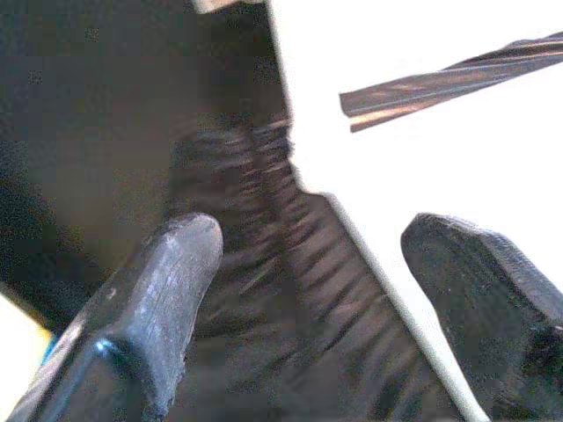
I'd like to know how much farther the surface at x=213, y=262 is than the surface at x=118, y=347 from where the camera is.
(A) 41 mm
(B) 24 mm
A

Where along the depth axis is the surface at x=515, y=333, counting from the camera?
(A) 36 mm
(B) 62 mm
B

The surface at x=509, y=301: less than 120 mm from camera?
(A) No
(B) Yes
B

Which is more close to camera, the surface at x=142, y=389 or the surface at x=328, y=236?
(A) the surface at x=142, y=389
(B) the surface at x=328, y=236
A

